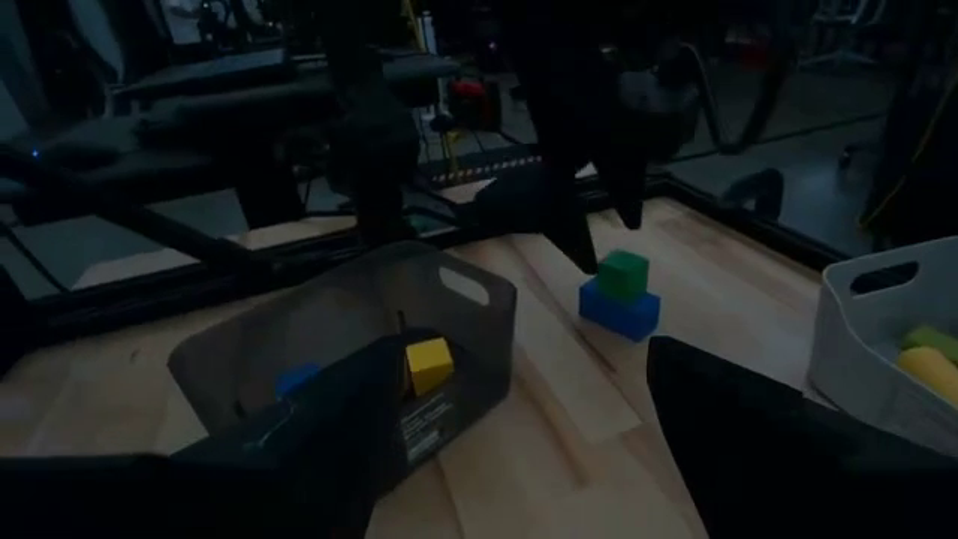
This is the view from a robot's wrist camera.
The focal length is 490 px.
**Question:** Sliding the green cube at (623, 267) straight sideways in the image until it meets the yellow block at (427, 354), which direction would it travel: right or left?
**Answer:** left

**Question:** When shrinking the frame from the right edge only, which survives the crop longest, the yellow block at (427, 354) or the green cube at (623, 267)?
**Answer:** the yellow block

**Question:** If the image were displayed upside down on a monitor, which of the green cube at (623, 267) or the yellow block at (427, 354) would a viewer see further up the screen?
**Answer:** the yellow block

